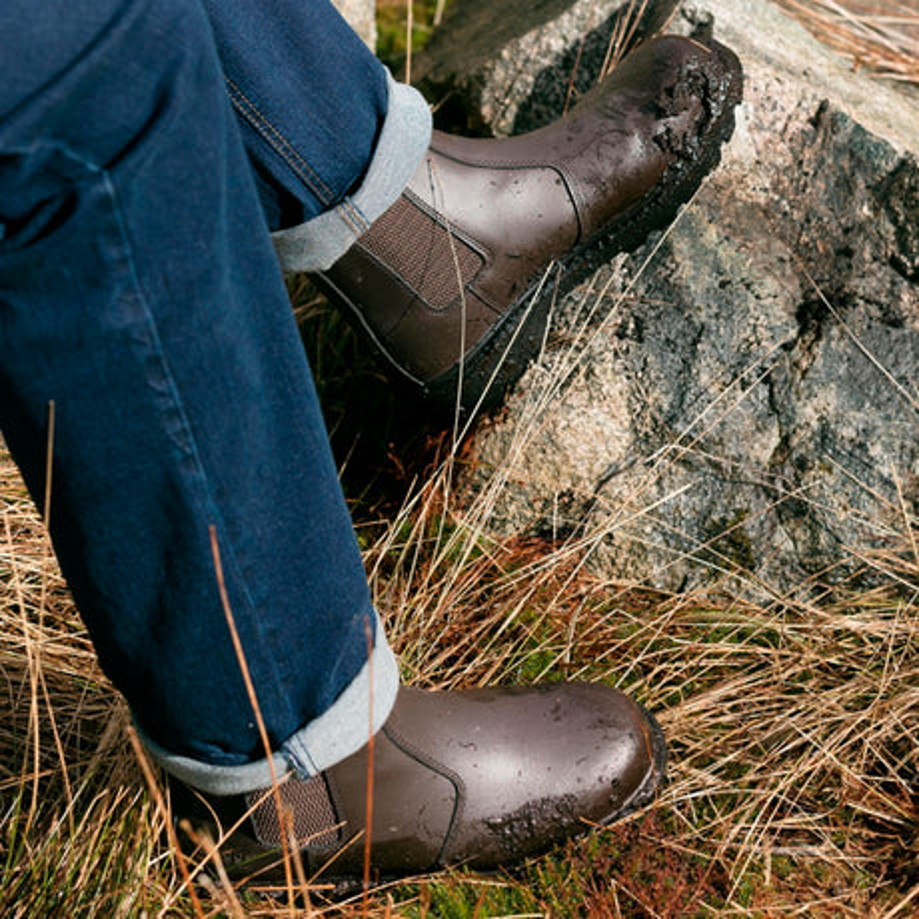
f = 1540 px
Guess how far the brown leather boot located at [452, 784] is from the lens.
906 millimeters
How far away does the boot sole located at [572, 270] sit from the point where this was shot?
1110 millimeters
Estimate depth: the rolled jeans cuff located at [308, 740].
801 millimeters
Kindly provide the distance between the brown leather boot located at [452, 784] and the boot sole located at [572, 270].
395 millimeters
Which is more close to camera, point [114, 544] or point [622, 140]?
point [114, 544]
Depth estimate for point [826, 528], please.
1106 millimeters
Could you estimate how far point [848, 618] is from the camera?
1063 millimeters
